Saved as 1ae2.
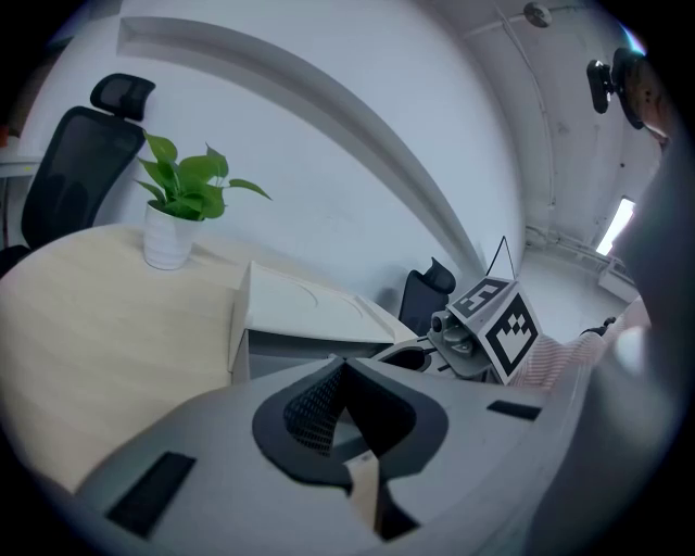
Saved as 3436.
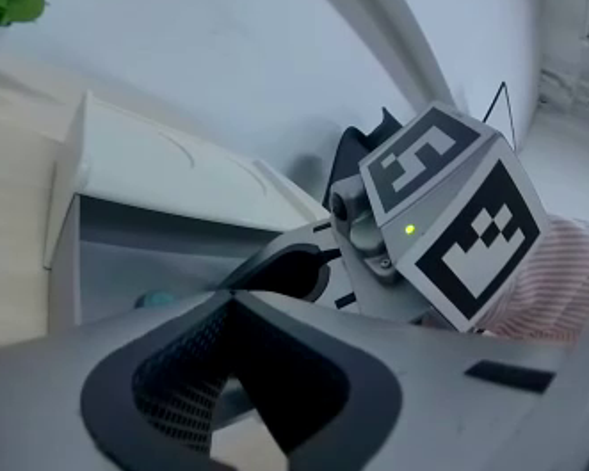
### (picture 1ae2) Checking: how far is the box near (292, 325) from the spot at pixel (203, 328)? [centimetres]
12.2

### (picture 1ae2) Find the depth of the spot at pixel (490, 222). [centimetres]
124.7

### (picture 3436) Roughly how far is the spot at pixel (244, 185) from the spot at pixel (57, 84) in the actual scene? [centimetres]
40.8

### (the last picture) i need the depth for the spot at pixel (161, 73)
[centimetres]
57.6

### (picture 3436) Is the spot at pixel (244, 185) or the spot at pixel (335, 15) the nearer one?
spot at pixel (244, 185)

